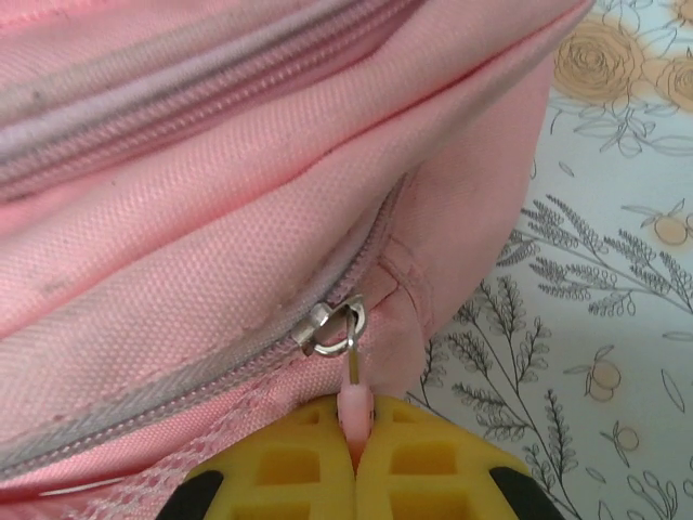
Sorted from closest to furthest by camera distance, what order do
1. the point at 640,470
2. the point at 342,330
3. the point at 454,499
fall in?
the point at 454,499
the point at 342,330
the point at 640,470

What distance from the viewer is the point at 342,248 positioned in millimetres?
85

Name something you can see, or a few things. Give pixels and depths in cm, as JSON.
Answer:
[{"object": "student bag", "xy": [195, 228], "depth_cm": 7.6}]

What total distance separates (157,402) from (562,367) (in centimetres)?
12.5

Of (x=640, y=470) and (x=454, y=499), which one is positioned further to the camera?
(x=640, y=470)

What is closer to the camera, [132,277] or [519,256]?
[132,277]

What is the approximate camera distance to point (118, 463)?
8.9 centimetres

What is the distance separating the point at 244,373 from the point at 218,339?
0.01 meters

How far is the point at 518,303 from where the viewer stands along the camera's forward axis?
14.7 centimetres

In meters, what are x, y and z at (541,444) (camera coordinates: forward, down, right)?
(0.135, 0.059, 0.062)

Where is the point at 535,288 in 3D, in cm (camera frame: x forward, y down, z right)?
(14.9, 1.0, 6.6)

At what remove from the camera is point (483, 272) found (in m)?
0.14

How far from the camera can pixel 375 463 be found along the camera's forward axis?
0.07 m

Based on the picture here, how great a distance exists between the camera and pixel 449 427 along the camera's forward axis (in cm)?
7.5

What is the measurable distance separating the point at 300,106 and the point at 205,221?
2.7cm

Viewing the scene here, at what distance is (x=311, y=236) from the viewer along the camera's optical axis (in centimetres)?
7.5

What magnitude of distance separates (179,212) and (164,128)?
0.060 feet

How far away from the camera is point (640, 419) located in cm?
13.6
